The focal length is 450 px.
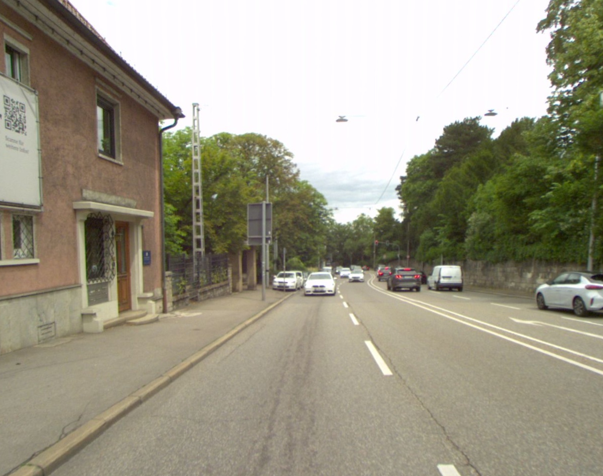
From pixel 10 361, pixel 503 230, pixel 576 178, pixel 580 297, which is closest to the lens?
pixel 10 361

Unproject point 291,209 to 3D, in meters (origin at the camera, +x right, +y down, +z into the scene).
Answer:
(-0.96, -2.38, 40.25)

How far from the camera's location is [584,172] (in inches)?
838

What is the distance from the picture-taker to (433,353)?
8.48 m

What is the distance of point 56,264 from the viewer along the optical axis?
8.91 m

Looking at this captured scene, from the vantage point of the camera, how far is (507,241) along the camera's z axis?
1149 inches

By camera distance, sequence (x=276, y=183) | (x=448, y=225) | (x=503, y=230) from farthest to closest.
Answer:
1. (x=448, y=225)
2. (x=276, y=183)
3. (x=503, y=230)

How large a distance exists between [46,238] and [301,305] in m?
13.7

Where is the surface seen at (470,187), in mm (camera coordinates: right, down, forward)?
(14183, -4089, 38959)

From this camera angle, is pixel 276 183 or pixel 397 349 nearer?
pixel 397 349

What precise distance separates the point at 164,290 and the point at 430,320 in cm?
840

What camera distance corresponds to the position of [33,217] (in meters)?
8.21

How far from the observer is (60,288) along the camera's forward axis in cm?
901

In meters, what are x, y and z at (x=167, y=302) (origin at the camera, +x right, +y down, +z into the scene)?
(-4.46, 2.18, 14.93)

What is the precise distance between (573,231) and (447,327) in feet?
45.1

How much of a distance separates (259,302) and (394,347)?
1293 cm

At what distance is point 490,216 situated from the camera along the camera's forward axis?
108 ft

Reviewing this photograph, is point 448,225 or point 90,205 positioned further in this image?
point 448,225

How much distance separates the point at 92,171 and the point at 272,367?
6317mm

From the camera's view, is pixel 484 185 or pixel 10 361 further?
pixel 484 185

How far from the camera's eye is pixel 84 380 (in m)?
6.29

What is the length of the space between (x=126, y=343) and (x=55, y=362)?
1994 millimetres

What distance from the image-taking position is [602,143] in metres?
18.3
